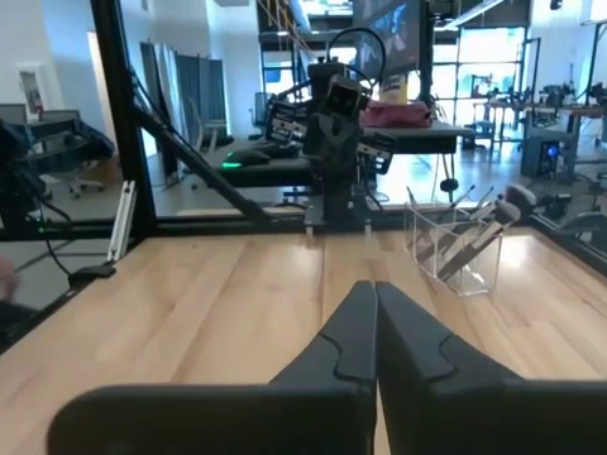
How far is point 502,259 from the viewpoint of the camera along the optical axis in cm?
60.0

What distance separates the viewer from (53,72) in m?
4.23

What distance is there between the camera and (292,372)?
2.39 inches

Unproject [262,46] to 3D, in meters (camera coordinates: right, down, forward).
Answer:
(-0.452, -2.044, 4.663)

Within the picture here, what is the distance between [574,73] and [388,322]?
18.200ft

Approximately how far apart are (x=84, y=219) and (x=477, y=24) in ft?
15.81

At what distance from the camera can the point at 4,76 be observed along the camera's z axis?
13.248ft

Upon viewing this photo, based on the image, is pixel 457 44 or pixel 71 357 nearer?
pixel 71 357

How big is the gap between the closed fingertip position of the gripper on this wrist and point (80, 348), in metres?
0.45

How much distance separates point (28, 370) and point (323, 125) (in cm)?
43.0

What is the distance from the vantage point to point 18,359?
0.44 metres

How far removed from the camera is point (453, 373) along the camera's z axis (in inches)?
2.35

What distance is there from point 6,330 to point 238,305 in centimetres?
25.5

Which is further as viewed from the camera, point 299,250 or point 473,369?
point 299,250

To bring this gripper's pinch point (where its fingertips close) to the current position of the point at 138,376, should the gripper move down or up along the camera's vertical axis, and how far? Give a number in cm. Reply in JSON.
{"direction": "down", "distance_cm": 12.3}

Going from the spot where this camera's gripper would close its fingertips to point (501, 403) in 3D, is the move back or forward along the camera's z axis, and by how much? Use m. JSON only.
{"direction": "back", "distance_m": 0.067}

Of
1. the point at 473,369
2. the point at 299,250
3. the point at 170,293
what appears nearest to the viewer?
the point at 473,369

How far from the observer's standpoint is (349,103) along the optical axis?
57.6 centimetres

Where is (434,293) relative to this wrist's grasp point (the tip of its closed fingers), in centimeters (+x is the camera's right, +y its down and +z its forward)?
(15.0, 6.7, 40.9)

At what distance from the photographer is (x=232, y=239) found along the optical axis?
2.486ft

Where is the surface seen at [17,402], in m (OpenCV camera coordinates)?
(-0.252, 0.155, 0.379)

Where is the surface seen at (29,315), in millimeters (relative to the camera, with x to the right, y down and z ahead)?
(-332, 107, 522)

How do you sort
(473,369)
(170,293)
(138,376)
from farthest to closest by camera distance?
(170,293), (138,376), (473,369)

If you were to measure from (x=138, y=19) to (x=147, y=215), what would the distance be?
4.48 meters

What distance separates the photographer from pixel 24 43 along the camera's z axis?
408.0 cm

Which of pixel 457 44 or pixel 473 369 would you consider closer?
pixel 473 369

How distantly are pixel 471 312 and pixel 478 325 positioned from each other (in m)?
0.03
